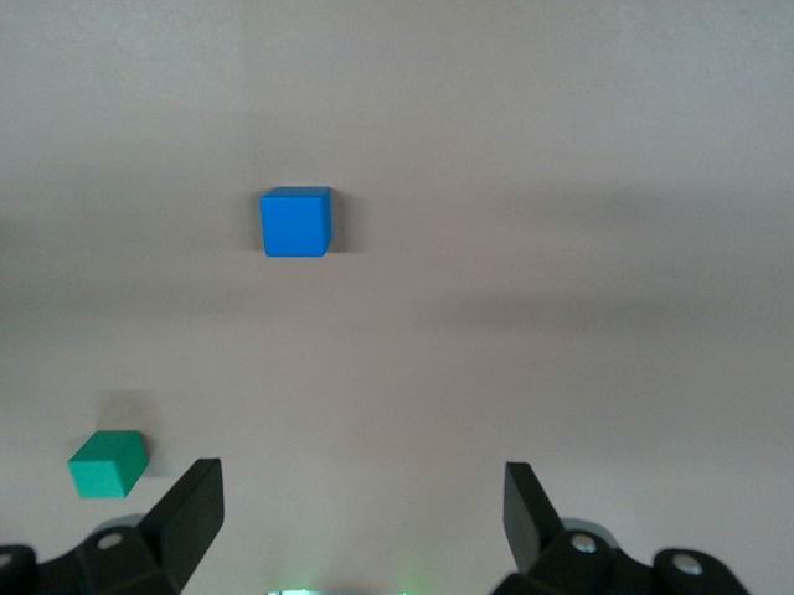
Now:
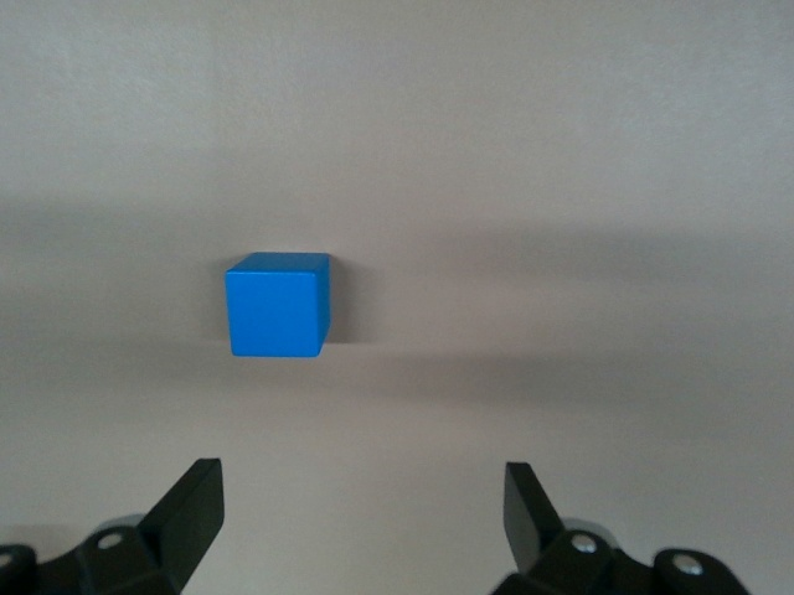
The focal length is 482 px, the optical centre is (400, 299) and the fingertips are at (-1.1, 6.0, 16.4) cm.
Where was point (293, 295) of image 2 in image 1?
[305, 213]
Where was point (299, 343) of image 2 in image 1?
[310, 246]
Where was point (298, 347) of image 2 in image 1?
[310, 249]
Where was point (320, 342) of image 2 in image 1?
[325, 247]
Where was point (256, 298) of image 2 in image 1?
[279, 214]
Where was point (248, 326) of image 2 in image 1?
[275, 235]
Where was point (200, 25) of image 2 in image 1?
[235, 22]
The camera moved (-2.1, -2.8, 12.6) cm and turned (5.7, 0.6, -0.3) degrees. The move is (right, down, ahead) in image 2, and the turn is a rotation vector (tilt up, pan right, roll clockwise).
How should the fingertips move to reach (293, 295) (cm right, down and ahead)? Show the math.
Match in image 1: (305, 213)
Lens distortion: small
Corrected for the turn = (305, 213) rotated by (-5.7, -0.6, 0.3) degrees = (301, 261)
Disparity in y = 261 − 295 = -34 px
Pixels from centre = 261 − 299 = -38 px
Depth = (focal length × move down − pixels from centre × move ahead) ÷ disparity = (482 × (-2.8) − (-38) × 12.6) ÷ (-34) = (-1349.6 − (-478.8)) ÷ (-34) = -870.8 ÷ (-34) = 25.6 cm
Right of the camera = (x − centre x) × depth ÷ focal length = (293 − 400) × 25.6 ÷ 482 = -5.7 cm
Down from the camera = (y − centre y) × depth ÷ focal length = (295 − 299) × 25.6 ÷ 482 = -0.2 cm
From the fingertips = (right, down, depth) − fingertips = (-5.7, -0.2, 25.6) − (-1.1, 6.0, 16.4) = (-4.6, -6.2, 9.2) cm
If I closed now, would that point be between the fingertips? no
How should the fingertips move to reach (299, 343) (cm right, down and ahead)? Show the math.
Match in image 1: (310, 246)
Lens distortion: small
Corrected for the turn = (310, 246) rotated by (-5.7, -0.6, 0.3) degrees = (305, 294)
Disparity in y = 294 − 343 = -49 px
Pixels from centre = 294 − 299 = -5 px
Depth = (focal length × move down − pixels from centre × move ahead) ÷ disparity = (482 × (-2.8) − (-5) × 12.6) ÷ (-49) = (-1349.6 − (-63)) ÷ (-49) = -1286.6 ÷ (-49) = 26.3 cm
Right of the camera = (x − centre x) × depth ÷ focal length = (299 − 400) × 26.3 ÷ 482 = -5.5 cm
Down from the camera = (y − centre y) × depth ÷ focal length = (343 − 299) × 26.3 ÷ 482 = 2.4 cm
From the fingertips = (right, down, depth) − fingertips = (-5.5, 2.4, 26.3) − (-1.1, 6.0, 16.4) = (-4.4, -3.6, 9.9) cm
If I closed now, would that point be between the fingertips? no
